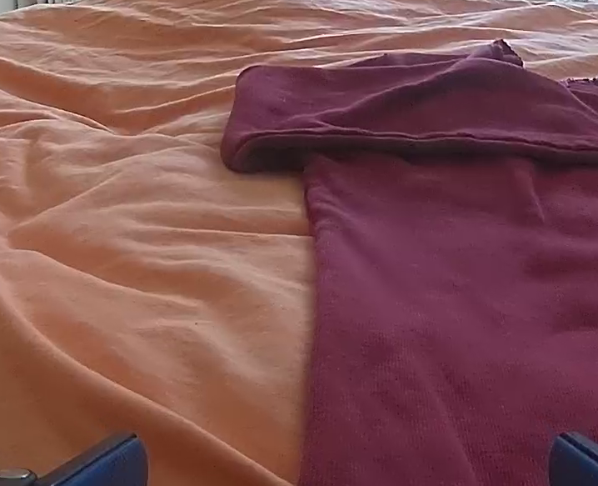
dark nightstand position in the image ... Dark nightstand not visible
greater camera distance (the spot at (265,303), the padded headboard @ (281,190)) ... Not in this picture
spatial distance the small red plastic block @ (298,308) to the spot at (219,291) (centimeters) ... Small red plastic block not found
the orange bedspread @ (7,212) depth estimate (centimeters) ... 35.1
